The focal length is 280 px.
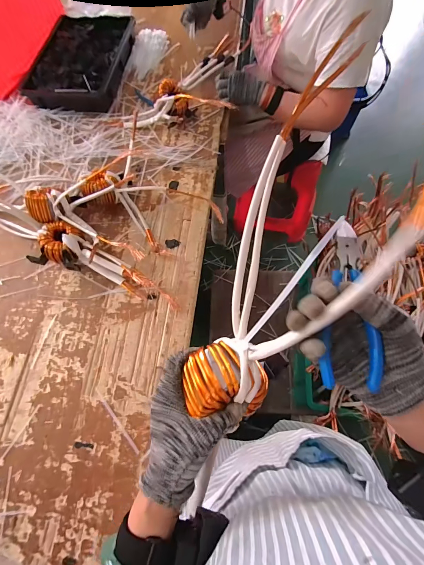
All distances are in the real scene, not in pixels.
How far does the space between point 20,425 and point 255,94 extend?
93.9 centimetres

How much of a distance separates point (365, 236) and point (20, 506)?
1.04 metres

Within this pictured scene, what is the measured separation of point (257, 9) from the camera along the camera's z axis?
31.84 inches

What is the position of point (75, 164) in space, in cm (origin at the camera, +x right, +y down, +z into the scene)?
(-35.1, -30.4, 72.2)

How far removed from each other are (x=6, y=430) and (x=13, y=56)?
38.66 inches

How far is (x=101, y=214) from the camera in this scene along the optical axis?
0.66 metres

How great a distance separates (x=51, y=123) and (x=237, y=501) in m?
0.96

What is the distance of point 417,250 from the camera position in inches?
35.33

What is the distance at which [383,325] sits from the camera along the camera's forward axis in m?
0.23

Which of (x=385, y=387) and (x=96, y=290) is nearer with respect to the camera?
(x=385, y=387)

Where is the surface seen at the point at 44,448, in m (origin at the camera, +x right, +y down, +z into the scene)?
(-0.296, 0.293, 0.496)

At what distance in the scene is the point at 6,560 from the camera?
44.1 centimetres

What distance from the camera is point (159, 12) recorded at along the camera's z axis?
3.275 feet

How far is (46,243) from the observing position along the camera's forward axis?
0.57 metres

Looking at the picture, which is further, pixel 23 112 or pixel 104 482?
pixel 23 112

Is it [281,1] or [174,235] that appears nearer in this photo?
[174,235]

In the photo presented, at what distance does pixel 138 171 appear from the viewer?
0.71 meters

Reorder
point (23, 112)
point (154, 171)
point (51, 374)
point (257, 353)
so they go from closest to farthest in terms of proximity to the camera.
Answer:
point (257, 353), point (51, 374), point (154, 171), point (23, 112)

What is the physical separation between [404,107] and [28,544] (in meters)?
2.63

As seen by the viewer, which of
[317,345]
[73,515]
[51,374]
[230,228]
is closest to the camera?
[317,345]

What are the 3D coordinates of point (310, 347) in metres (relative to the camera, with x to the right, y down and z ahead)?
(0.080, 0.053, 0.227)

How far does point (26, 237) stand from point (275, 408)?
93.5 centimetres

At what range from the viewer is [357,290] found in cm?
21.5
